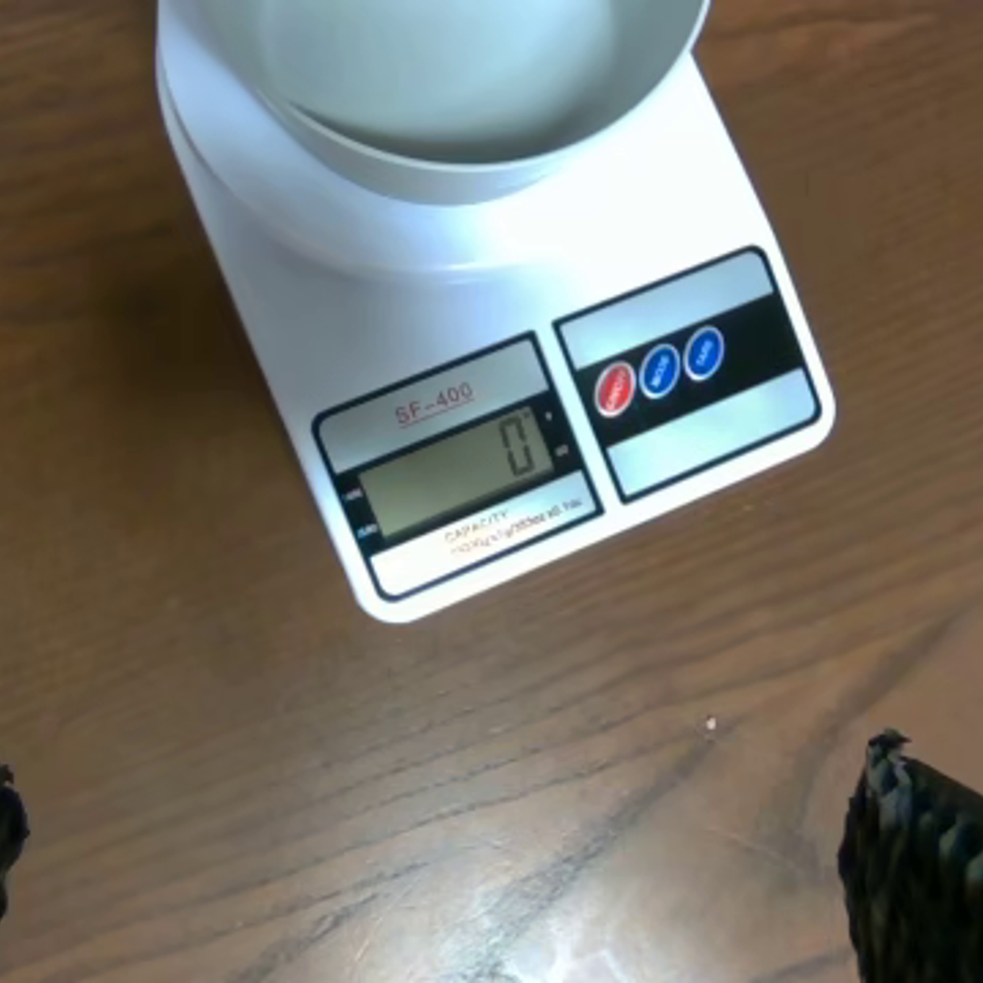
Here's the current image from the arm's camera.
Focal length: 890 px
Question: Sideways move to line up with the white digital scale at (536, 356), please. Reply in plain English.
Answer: The left-right offset of the white digital scale with respect to the end effector is 2.8 centimeters right.

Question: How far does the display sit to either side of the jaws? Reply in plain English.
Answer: To line the gripper up with the display, it needs to move 1.5 centimeters right.

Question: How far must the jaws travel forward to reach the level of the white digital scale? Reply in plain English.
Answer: Measured along the approach axis, the fingertips are short of the white digital scale by 16.9 centimeters.

